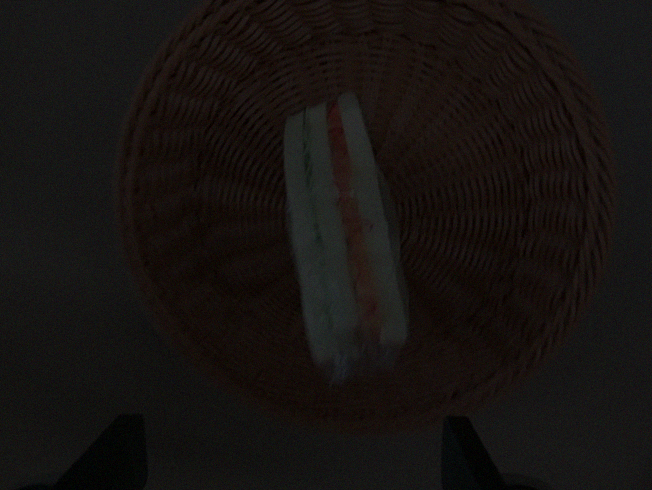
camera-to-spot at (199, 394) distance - 41.1 cm
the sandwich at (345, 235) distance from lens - 25.7 cm
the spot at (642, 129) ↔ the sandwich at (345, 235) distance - 20.9 cm
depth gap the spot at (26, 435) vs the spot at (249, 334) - 7.7 cm
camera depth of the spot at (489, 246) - 33.4 cm
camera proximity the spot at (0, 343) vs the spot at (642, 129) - The spot at (642, 129)
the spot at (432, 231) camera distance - 33.5 cm
